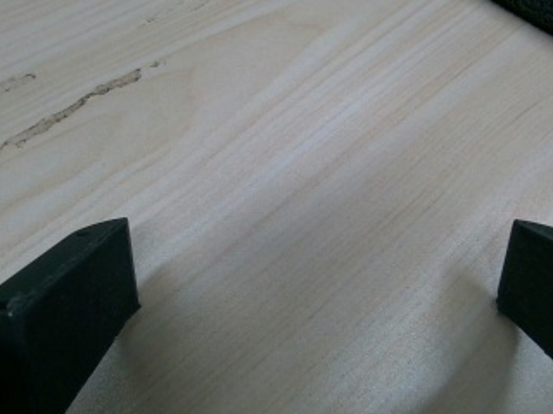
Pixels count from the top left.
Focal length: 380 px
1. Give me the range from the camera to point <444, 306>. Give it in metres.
0.098 metres.
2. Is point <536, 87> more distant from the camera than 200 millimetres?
No.
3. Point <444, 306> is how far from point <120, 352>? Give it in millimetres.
85 millimetres.
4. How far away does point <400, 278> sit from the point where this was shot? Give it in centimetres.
10.2 centimetres.
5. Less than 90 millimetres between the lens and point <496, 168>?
No.
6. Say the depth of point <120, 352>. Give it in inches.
3.7 inches.
